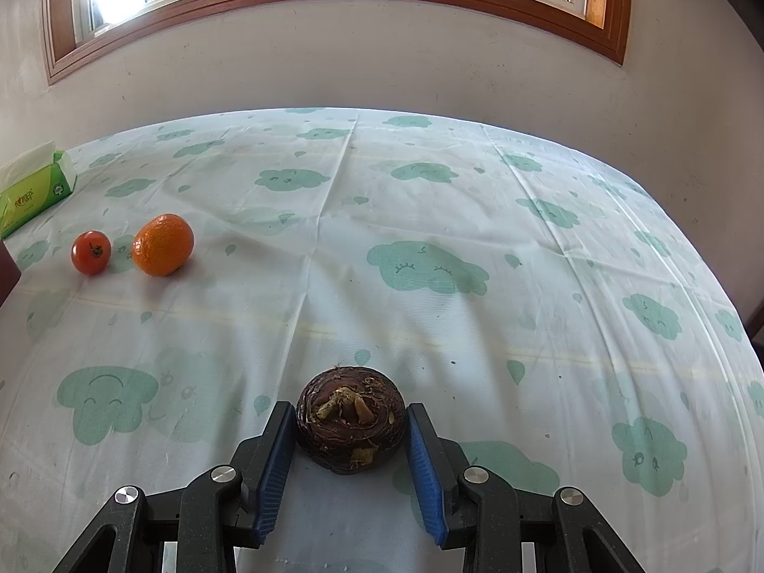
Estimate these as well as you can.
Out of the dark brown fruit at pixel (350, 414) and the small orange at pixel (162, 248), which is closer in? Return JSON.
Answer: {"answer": "dark brown fruit"}
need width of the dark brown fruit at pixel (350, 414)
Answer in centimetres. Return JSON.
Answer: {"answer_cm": 3.7}
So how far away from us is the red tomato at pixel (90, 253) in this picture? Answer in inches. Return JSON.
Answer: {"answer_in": 6.8}
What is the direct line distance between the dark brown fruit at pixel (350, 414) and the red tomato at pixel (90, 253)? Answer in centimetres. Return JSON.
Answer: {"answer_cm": 20.3}
